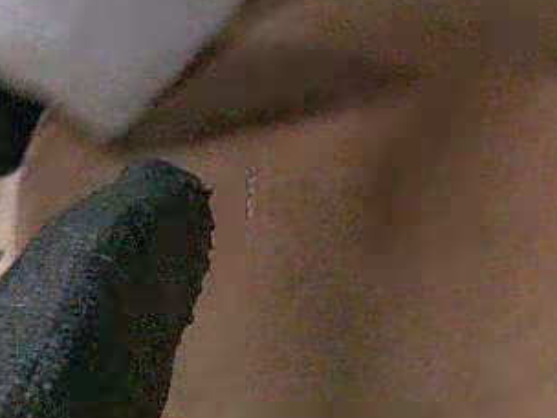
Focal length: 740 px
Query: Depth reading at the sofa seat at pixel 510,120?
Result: Approximately 415 millimetres.
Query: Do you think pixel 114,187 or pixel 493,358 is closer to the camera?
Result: pixel 114,187
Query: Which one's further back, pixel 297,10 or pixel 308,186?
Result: My answer is pixel 297,10.
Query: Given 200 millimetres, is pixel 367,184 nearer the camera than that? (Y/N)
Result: N
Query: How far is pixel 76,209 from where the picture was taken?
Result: Its depth is about 86 millimetres.
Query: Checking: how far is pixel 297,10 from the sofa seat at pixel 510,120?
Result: 172 millimetres
